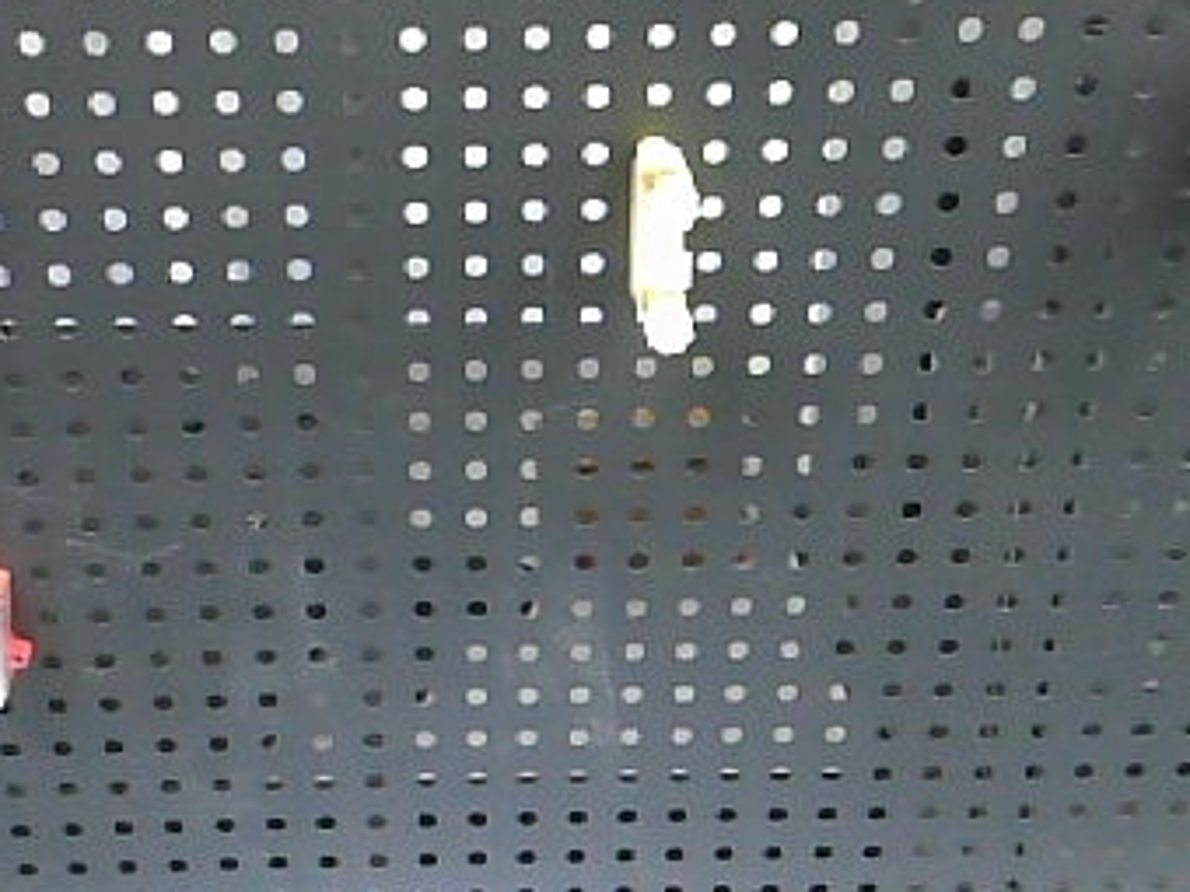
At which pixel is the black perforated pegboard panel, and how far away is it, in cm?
(113, 302), 46.2 cm
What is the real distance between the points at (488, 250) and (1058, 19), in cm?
15.8
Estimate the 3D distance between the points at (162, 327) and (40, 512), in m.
0.07
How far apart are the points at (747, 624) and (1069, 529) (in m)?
0.10
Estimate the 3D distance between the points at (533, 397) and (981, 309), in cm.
12.6
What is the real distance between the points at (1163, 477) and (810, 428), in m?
0.11
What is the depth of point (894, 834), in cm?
55.6
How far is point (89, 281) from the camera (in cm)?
45.8
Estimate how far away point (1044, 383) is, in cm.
48.2
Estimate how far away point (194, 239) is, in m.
0.46
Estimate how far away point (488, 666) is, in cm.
52.0
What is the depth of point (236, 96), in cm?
43.8
